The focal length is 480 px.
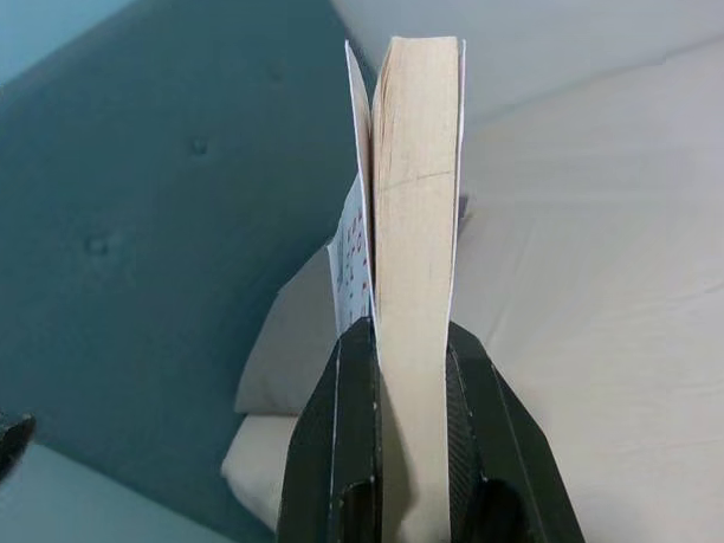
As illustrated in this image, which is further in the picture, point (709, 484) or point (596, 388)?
point (596, 388)

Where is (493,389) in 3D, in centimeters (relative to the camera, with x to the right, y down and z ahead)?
(2.1, 1.9, 7.9)

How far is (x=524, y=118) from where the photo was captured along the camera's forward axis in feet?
2.915

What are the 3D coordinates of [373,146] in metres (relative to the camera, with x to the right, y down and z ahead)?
(0.002, -0.026, 0.102)

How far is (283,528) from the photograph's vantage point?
61 millimetres

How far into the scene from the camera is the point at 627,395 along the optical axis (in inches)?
16.48

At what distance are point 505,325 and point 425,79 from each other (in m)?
0.500

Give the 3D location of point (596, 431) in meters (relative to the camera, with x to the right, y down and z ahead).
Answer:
(0.197, 0.134, 0.410)

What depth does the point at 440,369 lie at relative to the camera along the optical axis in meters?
0.086

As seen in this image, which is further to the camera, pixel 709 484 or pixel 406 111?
pixel 709 484

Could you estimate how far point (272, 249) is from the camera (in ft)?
2.734

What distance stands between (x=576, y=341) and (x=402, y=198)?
455 millimetres

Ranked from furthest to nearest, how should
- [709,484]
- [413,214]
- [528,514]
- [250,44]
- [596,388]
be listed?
[250,44] → [596,388] → [709,484] → [413,214] → [528,514]

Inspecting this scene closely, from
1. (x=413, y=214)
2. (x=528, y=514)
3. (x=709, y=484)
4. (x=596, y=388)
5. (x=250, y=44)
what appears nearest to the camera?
(x=528, y=514)

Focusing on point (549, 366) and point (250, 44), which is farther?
point (250, 44)

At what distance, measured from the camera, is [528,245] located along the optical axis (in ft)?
2.121

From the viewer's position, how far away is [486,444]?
70mm

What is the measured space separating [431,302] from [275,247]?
767mm

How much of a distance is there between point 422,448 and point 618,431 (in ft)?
1.268

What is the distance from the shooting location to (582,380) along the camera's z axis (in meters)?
0.455

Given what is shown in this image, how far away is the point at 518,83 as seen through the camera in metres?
0.935

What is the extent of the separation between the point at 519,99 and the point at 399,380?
0.981 metres

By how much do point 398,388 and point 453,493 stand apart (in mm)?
19
